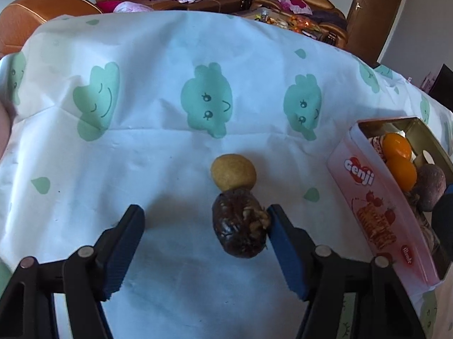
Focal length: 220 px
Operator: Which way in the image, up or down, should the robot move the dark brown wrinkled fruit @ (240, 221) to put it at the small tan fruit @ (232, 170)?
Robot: up
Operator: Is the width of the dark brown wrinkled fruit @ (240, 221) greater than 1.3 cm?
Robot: yes
